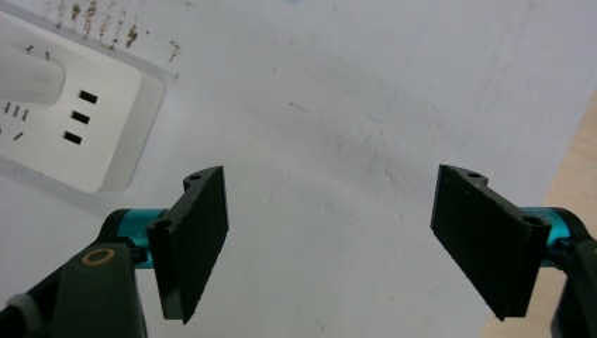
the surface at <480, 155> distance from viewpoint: 20.8 centimeters.
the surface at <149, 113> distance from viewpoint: 21.1 centimeters.
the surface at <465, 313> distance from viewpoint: 21.2 centimeters.
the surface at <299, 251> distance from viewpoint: 21.7 centimeters.
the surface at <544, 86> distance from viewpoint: 20.5 centimeters.
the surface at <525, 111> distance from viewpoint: 20.6 centimeters.
